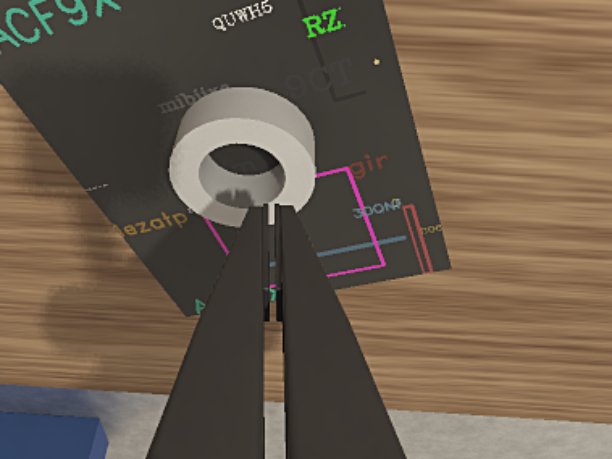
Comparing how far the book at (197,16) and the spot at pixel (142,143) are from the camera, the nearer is the book at (197,16).
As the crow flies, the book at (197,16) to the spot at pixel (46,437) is 2.463 m.
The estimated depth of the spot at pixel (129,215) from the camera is 0.244 m.
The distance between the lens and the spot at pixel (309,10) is 0.174 m.
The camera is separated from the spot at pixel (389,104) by 0.201 m.
